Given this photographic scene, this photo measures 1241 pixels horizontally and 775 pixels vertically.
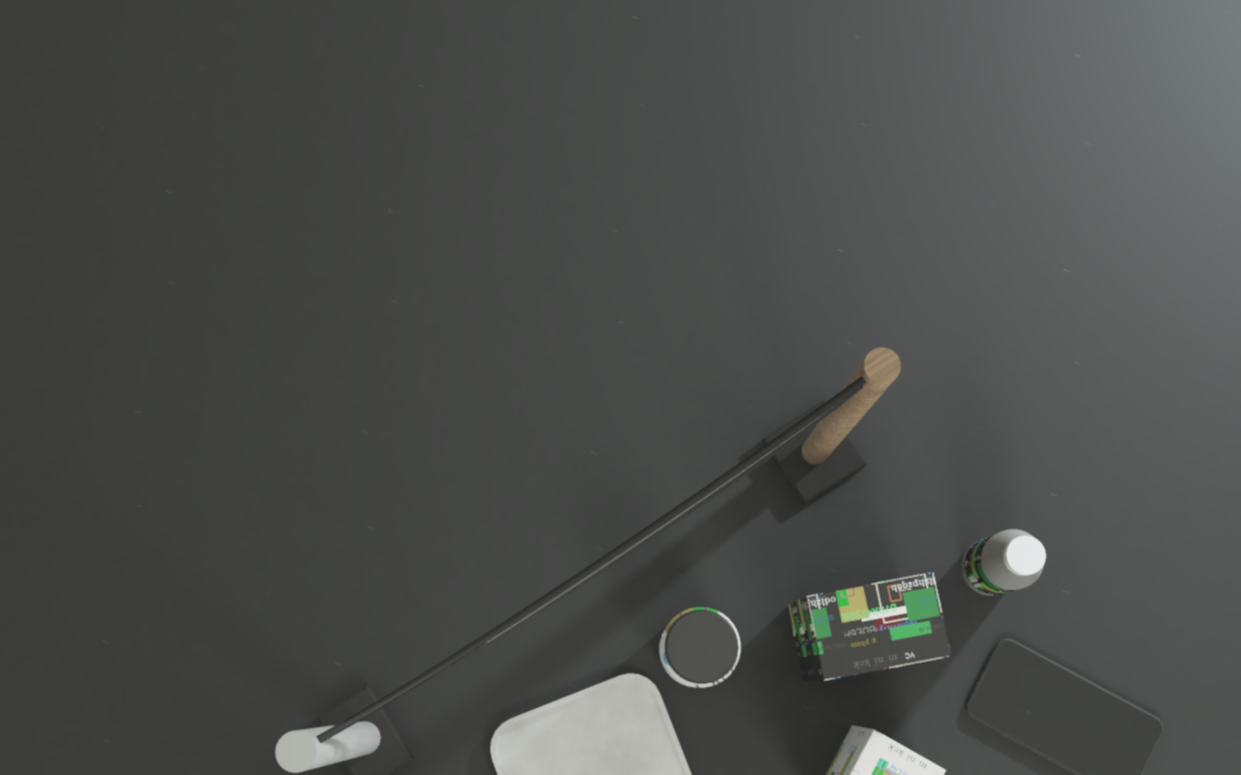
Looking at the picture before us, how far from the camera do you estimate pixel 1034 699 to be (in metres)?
1.48

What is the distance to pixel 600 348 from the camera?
153.9 cm

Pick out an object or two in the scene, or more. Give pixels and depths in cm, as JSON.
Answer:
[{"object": "bottle", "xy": [1002, 562], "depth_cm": 138.4}, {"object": "phone", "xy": [1062, 714], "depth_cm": 147.6}]

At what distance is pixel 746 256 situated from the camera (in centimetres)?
155.2

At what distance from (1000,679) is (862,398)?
0.43m

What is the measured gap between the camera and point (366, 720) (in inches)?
57.96

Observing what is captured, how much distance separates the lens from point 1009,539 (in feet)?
4.56

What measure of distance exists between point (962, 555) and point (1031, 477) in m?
0.09

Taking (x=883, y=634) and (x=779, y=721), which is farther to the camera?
(x=779, y=721)

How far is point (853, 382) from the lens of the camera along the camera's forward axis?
3.689ft

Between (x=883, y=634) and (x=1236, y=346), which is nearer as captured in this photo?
(x=883, y=634)

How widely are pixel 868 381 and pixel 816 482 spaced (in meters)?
0.40

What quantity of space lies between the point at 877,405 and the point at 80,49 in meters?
0.78

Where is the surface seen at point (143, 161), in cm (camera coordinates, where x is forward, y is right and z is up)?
(157.0, -42.5, 20.2)

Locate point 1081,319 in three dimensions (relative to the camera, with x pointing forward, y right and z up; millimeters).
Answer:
(1541, 403, 60)

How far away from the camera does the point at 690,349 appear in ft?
5.05

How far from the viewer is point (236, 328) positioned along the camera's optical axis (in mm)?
1544

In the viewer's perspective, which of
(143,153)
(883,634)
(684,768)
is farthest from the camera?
(143,153)
